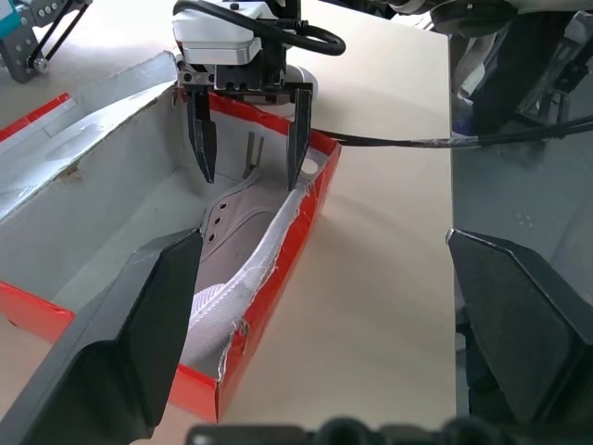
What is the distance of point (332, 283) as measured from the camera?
29.1 centimetres

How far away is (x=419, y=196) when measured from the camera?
370 mm

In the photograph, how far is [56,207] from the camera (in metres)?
0.220

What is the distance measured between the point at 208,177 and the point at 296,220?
10.0 centimetres

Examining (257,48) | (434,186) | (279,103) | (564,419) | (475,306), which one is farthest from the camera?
(434,186)

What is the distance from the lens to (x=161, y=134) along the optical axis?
0.960 feet

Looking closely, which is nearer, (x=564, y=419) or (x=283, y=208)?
(x=564, y=419)

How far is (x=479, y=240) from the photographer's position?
88mm

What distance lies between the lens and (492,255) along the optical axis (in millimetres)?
83

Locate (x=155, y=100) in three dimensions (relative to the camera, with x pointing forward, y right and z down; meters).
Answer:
(0.272, -0.106, -0.092)

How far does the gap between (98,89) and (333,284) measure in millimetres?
235

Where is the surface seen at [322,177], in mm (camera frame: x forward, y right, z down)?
(257, 18, -32)

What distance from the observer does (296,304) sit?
273 millimetres

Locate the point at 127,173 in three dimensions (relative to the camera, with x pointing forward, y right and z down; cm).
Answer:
(27.1, -12.6, -3.7)

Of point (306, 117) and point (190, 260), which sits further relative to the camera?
point (306, 117)

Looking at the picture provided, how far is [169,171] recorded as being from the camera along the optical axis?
318 mm

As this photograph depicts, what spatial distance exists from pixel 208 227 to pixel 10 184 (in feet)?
0.418

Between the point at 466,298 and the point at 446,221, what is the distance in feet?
0.929

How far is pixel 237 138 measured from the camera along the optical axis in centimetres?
30.3

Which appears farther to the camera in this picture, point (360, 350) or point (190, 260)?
point (360, 350)

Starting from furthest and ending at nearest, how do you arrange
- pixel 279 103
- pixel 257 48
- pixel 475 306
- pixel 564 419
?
pixel 279 103 → pixel 257 48 → pixel 475 306 → pixel 564 419

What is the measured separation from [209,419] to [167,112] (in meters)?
0.222

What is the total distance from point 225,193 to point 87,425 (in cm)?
25.7
